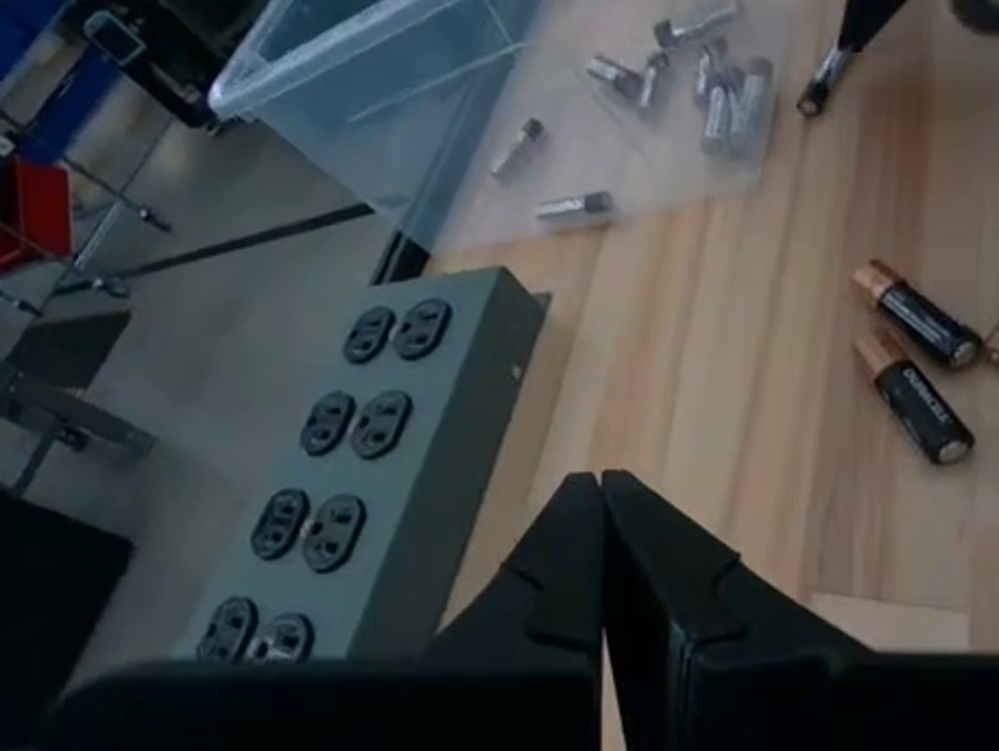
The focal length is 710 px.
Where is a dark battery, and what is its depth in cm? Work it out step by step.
Pixel: (921, 409)
Opposite edges: (863, 337), (961, 460)
Span in pixels = √((961 − 863)² + (460 − 337)²) = 157 px
Real span ≈ 5.1 cm
Distance = focal length × real span / span in pixels = 710 × 5.1 / 157 = 23.1 cm
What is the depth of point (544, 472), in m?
0.30
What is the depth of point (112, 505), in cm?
235.5
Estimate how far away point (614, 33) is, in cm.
26.6
